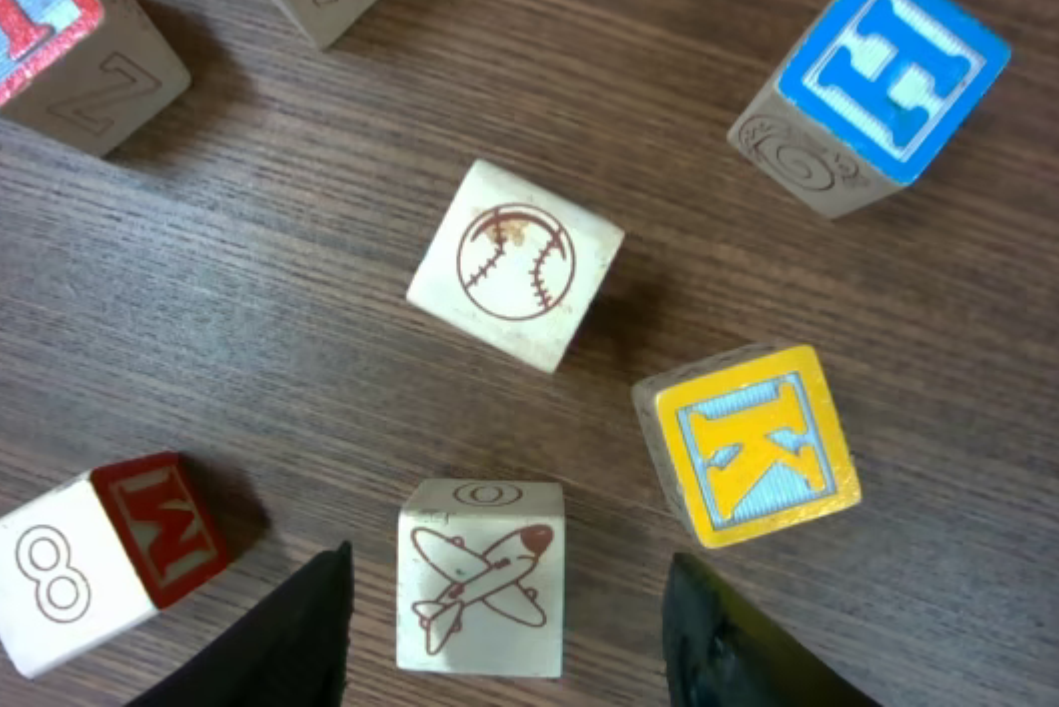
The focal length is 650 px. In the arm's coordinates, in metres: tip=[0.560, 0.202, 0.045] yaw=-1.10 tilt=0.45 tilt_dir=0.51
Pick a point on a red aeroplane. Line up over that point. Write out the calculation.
Red aeroplane: pixel (479, 573)
Going straight down, the gripper lands at: (509, 544)
Offset right in the picture ~ -0.006 m
Offset up in the picture ~ -0.005 m
Picture right, in the arm's axes = (cos(yaw), sin(yaw)) = (cos(-1.10), sin(-1.10)) = (0.454, -0.891)
Picture up, in the arm's axes = (-sin(yaw), cos(yaw)) = (0.891, 0.454)
Move = offset right * picture right + offset up * picture up = -0.006 * (0.454, -0.891) + (-0.005) * (0.891, 0.454) = (-0.007, 0.003) m
Target = tip + move = (0.560, 0.202) + (-0.007, 0.003) = (0.553, 0.205) m
Distance to move = sqrt((-0.007)**2 + 0.003**2) = 0.008 m
Already lined up (within 0.02 m)? 0.008 < 0.02, so yes
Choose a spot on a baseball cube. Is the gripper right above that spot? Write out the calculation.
Baseball cube: pixel (515, 263)
Going straight down, the gripper lands at: (509, 544)
Offset right in the picture ~ 0.001 m
Offset up in the picture ~ 0.050 m
Picture right, in the arm's axes = (cos(yaw), sin(yaw)) = (cos(-1.10), sin(-1.10)) = (0.454, -0.891)
Picture up, in the arm's axes = (-sin(yaw), cos(yaw)) = (0.891, 0.454)
Move = offset right * picture right + offset up * picture up = 0.001 * (0.454, -0.891) + 0.050 * (0.891, 0.454) = (0.045, 0.022) m
Target = tip + move = (0.560, 0.202) + (0.045, 0.022) = (0.605, 0.224) m
Distance to move = sqrt(0.045**2 + 0.022**2) = 0.050 m
Lined up (within 0.02 m)? 0.050 >= 0.02, so no
